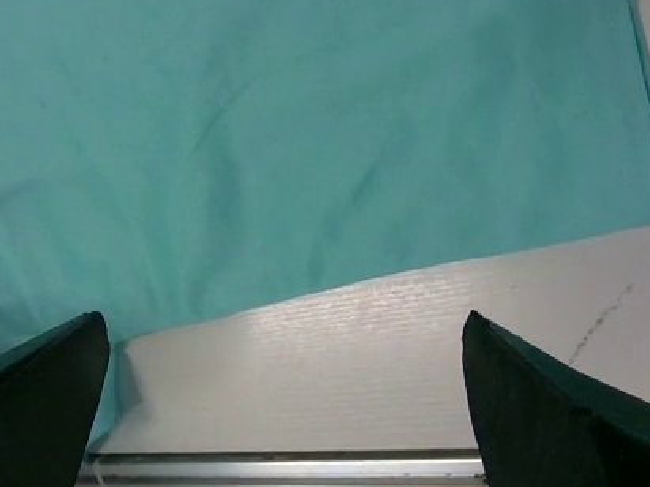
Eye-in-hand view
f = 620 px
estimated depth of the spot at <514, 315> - 33 cm
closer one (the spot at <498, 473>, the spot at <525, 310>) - the spot at <498, 473>
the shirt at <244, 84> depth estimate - 37 cm
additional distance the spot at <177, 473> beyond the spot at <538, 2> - 15 cm
